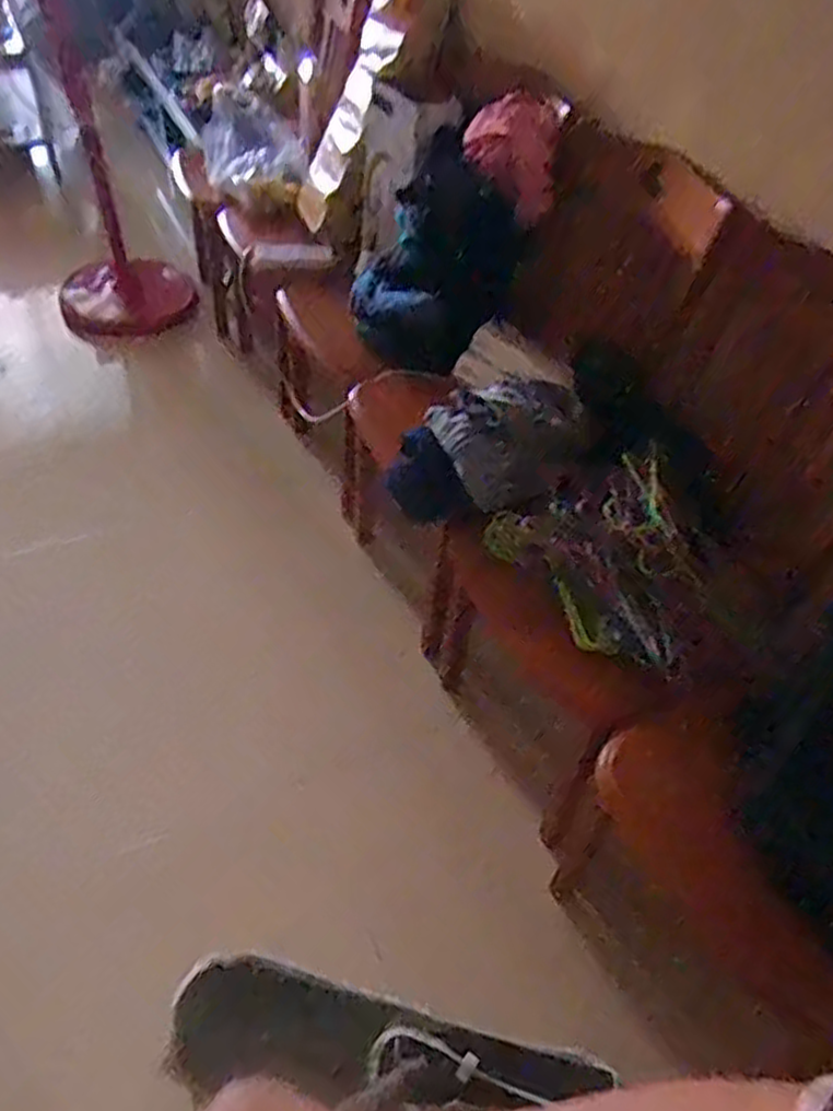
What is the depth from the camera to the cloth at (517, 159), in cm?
151.0
